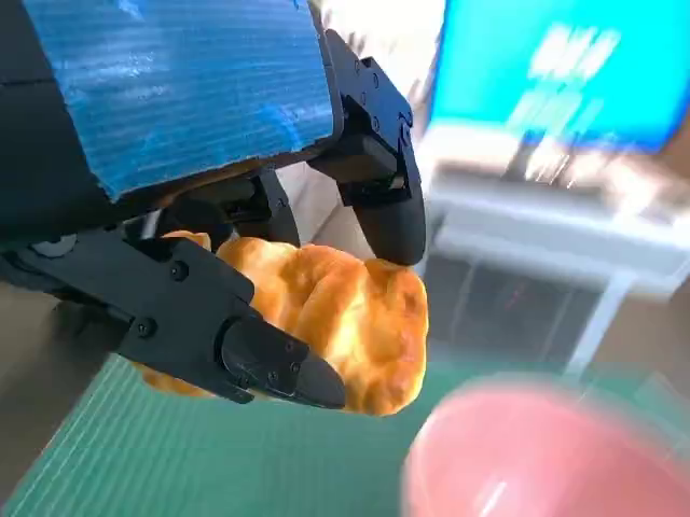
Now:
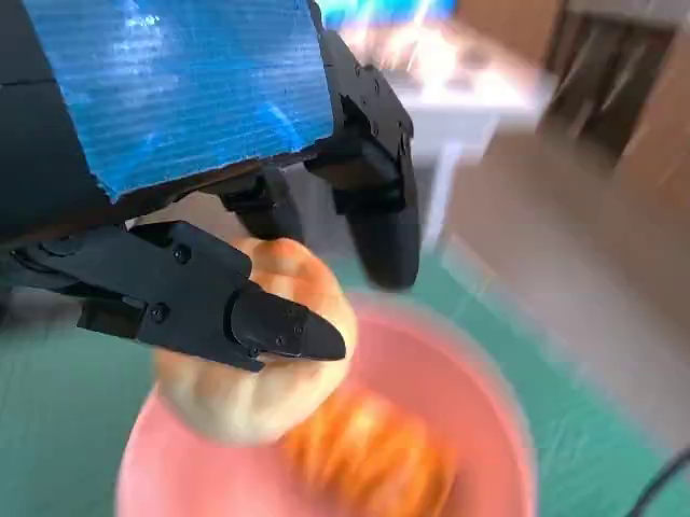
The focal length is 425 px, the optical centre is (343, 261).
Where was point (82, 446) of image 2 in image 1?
[273, 487]
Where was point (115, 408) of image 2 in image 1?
[300, 463]
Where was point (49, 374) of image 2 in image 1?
[248, 413]
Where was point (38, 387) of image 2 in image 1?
[240, 421]
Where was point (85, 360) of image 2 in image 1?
[277, 410]
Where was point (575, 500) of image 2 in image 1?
out of view
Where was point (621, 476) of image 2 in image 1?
out of view
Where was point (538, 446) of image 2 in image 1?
out of view
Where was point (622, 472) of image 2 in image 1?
out of view
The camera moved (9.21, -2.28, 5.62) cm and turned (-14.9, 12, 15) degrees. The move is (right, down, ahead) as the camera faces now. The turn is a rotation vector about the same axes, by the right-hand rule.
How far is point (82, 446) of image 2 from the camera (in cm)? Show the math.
Same point in image 1: (273, 487)
Lens distortion: small
With the camera's turn undone = (273, 487) rotated by (14.9, -12, -15) degrees = (235, 387)
Disparity in x = 235 - 82 = 153 px
Pixels from centre = 235 - 343 = -108 px
Depth = (focal length * move right - pixels from centre * move ahead) / disparity = (425 * 9.21 - (-108) * 5.62) / 153 = (3914.25 - (-606.96)) / 153 = 4521.21 / 153 = 29.6 cm
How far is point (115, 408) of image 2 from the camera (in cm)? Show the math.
Same point in image 1: (300, 463)
Lens distortion: small
With the camera's turn undone = (300, 463) rotated by (14.9, -12, -15) degrees = (253, 360)
Disparity in x = 253 - 115 = 138 px
Pixels from centre = 253 - 343 = -90 px
Depth = (focal length * move right - pixels from centre * move ahead) / disparity = (425 * 9.21 - (-90) * 5.62) / 138 = (3914.25 - (-505.8)) / 138 = 4420.05 / 138 = 32.0 cm
